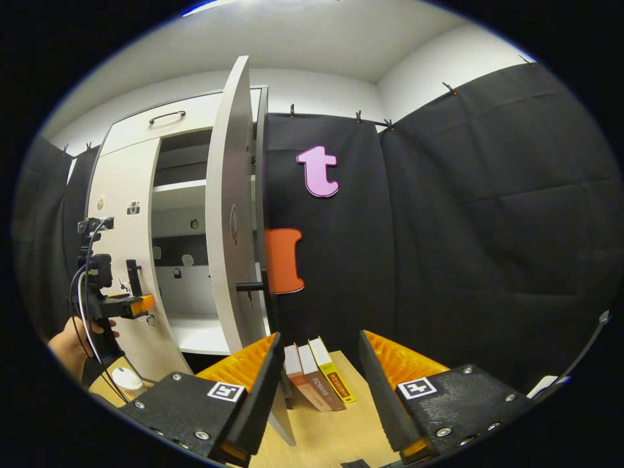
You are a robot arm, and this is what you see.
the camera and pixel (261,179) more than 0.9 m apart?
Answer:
Nope.
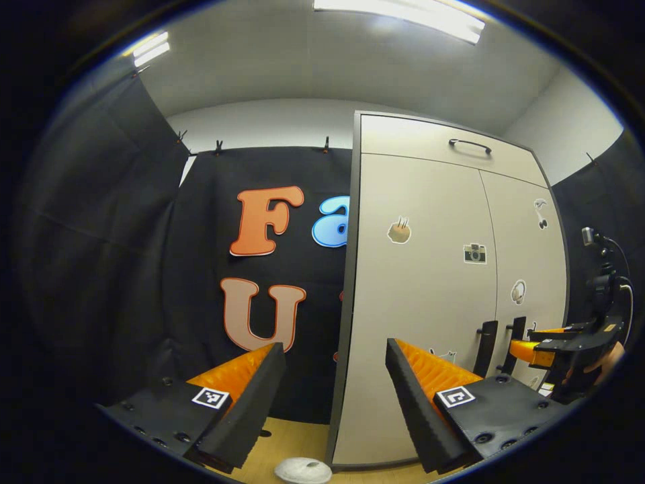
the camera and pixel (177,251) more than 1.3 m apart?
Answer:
Nope.
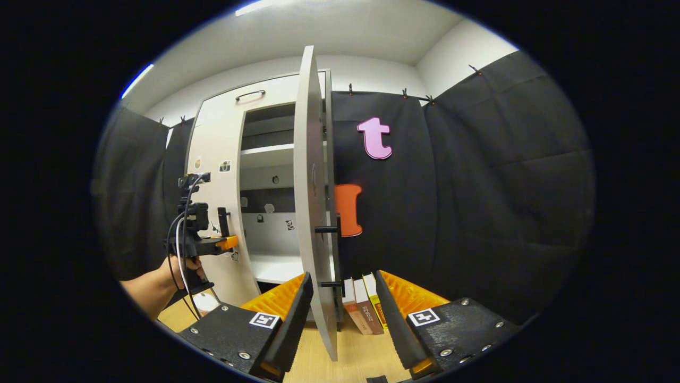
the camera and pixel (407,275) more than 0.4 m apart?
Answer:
Yep.
